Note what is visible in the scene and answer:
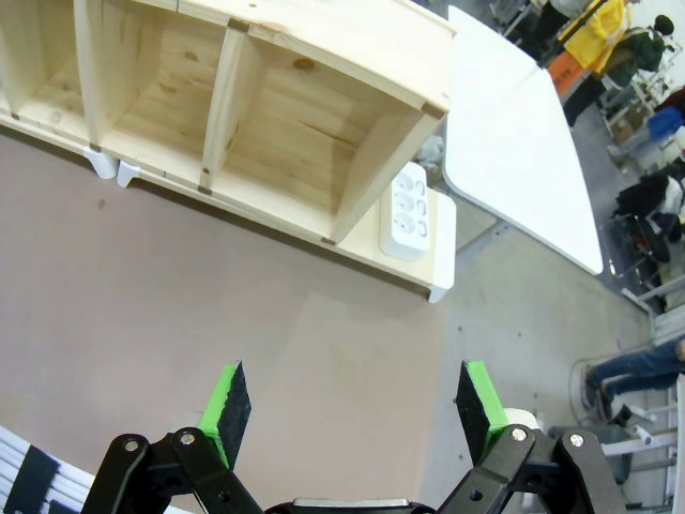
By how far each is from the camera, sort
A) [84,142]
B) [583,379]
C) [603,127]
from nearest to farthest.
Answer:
[84,142] < [583,379] < [603,127]

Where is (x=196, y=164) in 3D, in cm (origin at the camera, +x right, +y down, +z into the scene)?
(-20.9, -14.4, 51.1)

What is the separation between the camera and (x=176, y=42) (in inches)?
19.07

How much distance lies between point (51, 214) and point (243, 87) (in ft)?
1.140

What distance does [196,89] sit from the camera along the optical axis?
1.817ft

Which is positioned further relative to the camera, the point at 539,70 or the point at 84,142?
the point at 539,70

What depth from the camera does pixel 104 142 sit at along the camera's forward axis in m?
0.464

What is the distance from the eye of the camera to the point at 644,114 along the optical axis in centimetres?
333.2

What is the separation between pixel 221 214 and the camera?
1.869 feet

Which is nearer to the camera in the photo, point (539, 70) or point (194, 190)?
point (194, 190)

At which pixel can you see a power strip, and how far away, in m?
(412, 209), 0.605 m

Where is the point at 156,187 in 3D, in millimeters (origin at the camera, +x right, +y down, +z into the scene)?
(-289, -121, 544)

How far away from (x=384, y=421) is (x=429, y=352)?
14.2 centimetres

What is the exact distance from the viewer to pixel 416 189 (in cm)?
63.1

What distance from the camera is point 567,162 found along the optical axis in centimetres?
117.5

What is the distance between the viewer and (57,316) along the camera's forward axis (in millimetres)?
413

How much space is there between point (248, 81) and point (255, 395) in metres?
0.400

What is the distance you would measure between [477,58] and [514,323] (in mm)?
1400
